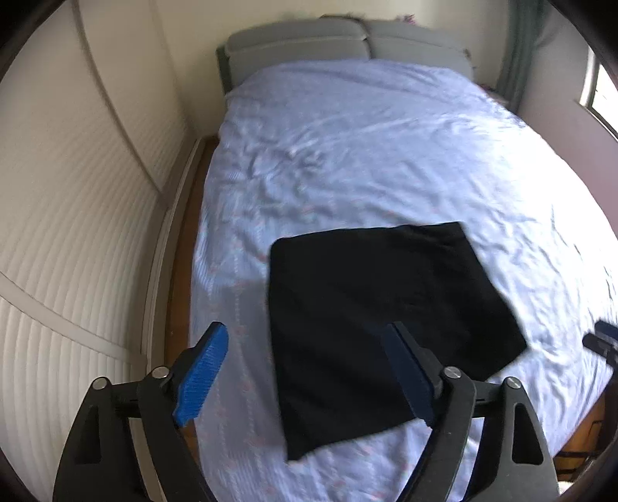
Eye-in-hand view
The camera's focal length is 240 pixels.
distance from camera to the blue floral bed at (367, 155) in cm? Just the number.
54.6

